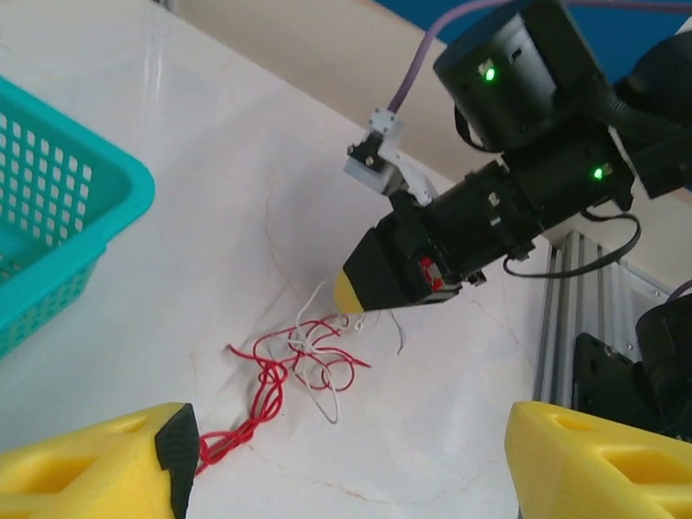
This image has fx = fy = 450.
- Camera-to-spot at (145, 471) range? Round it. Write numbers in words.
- Seven centimetres
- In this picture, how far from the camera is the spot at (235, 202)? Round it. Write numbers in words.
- Forty-three centimetres
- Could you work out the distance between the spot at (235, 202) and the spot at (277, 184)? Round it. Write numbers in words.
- Six centimetres
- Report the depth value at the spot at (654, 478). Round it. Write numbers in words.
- Seven centimetres
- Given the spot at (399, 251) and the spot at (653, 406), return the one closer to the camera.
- The spot at (399, 251)
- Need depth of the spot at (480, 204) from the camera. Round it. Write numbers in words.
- Twenty-six centimetres
